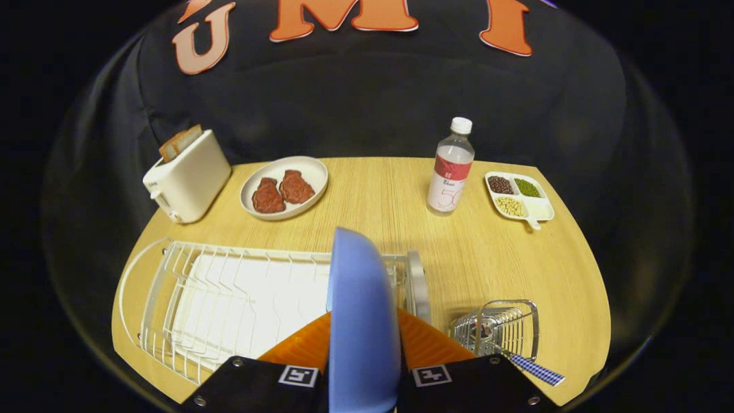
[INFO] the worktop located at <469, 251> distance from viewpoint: 32.1 centimetres
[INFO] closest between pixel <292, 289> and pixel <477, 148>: Pixel <292, 289>
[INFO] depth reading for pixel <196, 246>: 26.0 centimetres
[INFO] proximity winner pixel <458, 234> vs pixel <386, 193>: Pixel <458, 234>
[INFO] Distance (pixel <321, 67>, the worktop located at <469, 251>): 52.2 centimetres
